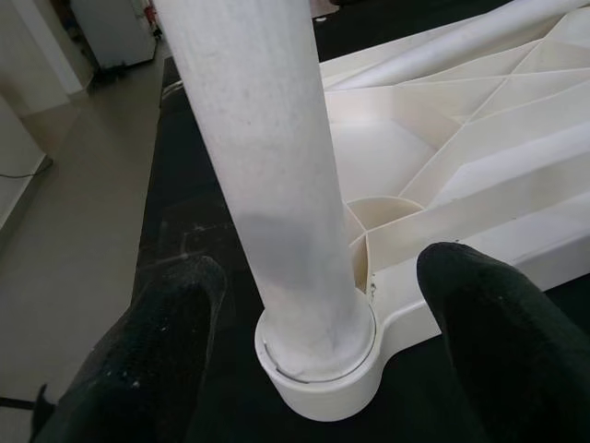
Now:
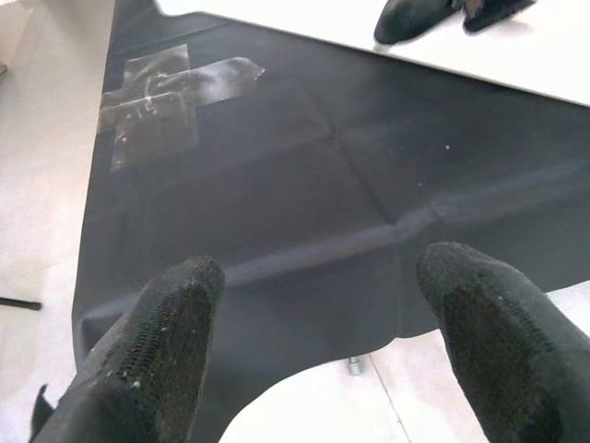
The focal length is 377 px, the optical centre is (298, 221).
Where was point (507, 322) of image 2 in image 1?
on the gripper
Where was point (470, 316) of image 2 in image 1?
on the gripper
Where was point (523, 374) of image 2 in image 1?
on the gripper
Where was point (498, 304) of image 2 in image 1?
on the gripper
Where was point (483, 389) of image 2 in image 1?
on the gripper
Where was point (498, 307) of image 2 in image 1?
on the gripper
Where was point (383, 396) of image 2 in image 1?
out of view
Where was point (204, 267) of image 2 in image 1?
on the gripper
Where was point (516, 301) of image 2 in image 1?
on the gripper
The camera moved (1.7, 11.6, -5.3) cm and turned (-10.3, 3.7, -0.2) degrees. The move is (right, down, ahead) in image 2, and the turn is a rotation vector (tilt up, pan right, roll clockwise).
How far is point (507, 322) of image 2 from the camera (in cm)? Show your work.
Same point in image 1: it moves with the camera, so can't triangulate
Depth ~ 6.6 cm
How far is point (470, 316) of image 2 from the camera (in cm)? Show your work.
Same point in image 1: it moves with the camera, so can't triangulate
Depth ~ 7.5 cm
